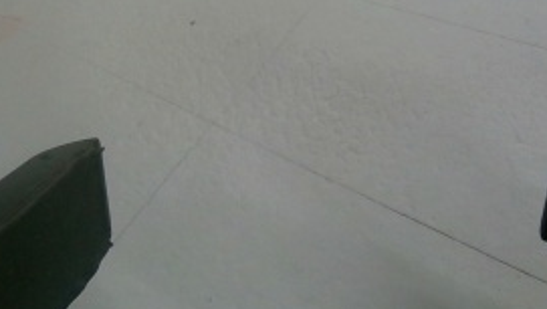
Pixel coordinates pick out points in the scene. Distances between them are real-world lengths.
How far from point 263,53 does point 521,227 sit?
4.92 inches

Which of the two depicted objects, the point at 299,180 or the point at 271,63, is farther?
the point at 271,63

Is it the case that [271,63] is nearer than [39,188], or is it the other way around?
[39,188]

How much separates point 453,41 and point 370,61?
37 millimetres

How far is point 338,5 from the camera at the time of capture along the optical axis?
209 mm

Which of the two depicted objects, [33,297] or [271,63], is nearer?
[33,297]

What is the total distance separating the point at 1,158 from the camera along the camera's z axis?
0.636 ft

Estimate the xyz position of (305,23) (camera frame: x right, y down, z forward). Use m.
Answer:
(0.015, -0.063, 0.206)

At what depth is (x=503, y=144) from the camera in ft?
0.51

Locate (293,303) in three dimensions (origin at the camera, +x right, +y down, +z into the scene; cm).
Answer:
(0.6, 4.6, 14.0)

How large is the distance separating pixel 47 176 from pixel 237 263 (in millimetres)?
86

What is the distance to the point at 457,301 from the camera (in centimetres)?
13.1

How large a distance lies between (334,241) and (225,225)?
39 millimetres

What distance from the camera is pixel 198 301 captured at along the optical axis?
145 mm

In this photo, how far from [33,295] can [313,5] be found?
182mm

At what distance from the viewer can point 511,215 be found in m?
0.14

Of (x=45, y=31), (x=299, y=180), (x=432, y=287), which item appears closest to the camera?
(x=432, y=287)

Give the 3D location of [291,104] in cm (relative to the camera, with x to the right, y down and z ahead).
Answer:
(0.8, -2.1, 18.1)

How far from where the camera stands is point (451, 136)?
16.0 cm

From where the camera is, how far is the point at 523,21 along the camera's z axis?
0.18m

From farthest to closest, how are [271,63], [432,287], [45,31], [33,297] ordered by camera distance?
[45,31] → [271,63] → [432,287] → [33,297]

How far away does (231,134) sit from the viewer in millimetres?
179

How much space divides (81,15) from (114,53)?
0.04m
